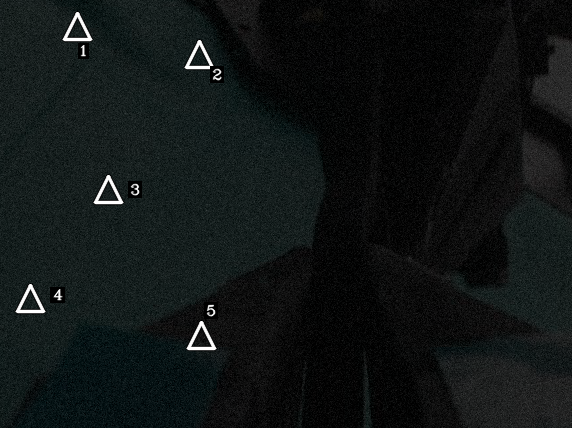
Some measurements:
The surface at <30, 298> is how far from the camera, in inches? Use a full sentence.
The surface at <30, 298> appears at a camera distance of 17.6 inches.

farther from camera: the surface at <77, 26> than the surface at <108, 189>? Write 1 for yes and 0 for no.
1

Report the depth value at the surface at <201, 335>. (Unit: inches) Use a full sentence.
The z-distance from the camera to the surface at <201, 335> is 3.9 inches.

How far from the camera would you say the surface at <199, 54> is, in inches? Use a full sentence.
Measured from the camera, the surface at <199, 54> is 25.0 inches away.

